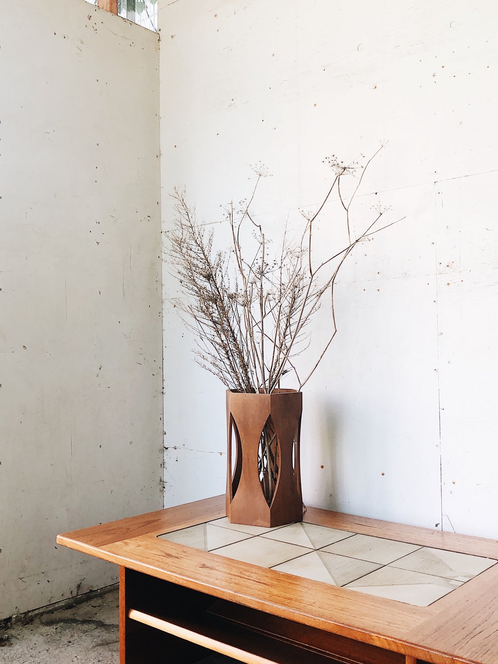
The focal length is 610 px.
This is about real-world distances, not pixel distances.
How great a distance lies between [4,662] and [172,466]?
114 cm

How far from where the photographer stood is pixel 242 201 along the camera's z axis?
2.76 m

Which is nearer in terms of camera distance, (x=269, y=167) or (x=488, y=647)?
(x=488, y=647)

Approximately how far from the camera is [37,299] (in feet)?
8.45

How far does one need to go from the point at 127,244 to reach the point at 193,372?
2.28ft

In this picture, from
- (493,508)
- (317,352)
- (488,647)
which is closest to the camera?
(488,647)

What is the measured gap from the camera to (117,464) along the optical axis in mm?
2849

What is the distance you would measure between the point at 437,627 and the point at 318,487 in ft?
3.89

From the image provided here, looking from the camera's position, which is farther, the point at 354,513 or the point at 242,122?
the point at 242,122

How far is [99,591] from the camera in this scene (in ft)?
9.04

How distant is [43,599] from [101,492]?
19.5 inches

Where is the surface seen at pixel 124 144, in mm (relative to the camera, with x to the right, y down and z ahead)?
(-604, -909, 2964)

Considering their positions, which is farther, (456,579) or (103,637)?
(103,637)

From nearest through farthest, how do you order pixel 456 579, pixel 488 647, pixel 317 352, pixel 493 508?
pixel 488 647, pixel 456 579, pixel 493 508, pixel 317 352

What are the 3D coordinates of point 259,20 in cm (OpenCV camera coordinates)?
(5, -137, 273)

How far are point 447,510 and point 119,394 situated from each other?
60.7 inches

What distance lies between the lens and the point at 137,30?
305 centimetres

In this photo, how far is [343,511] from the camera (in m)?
2.37

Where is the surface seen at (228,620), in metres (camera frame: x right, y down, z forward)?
(-0.07, 0.93, 1.96)

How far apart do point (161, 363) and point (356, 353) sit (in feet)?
3.67

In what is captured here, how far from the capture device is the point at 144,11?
318cm

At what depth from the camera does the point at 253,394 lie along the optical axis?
1997 mm

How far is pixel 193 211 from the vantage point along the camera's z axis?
296 centimetres
